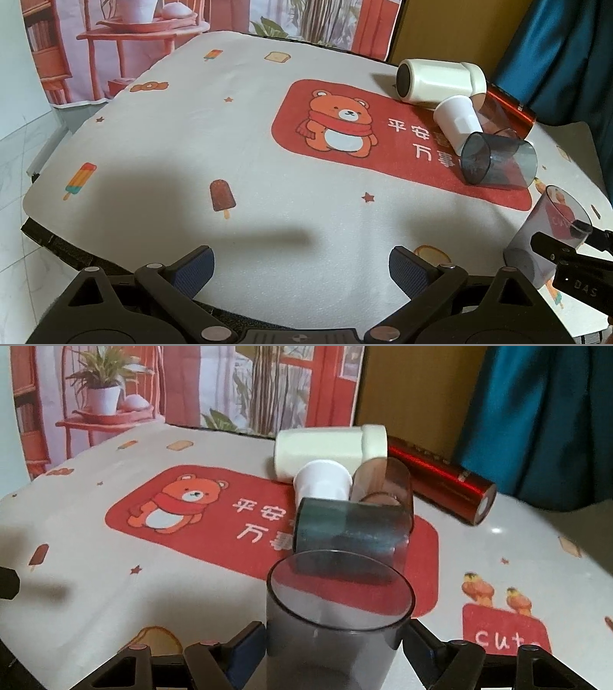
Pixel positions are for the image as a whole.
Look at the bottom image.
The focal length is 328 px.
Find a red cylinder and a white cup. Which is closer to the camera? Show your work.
Red cylinder: pixel (442, 479), depth ≈ 38.5 cm
White cup: pixel (324, 479), depth ≈ 31.5 cm
Depths: 31.5 < 38.5
Closer to the camera: white cup
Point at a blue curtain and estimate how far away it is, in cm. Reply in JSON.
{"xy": [591, 376], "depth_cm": 28.7}
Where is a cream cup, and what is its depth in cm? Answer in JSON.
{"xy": [328, 450], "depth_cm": 36.4}
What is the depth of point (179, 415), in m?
0.714
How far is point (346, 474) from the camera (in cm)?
33.5
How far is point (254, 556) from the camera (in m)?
0.293
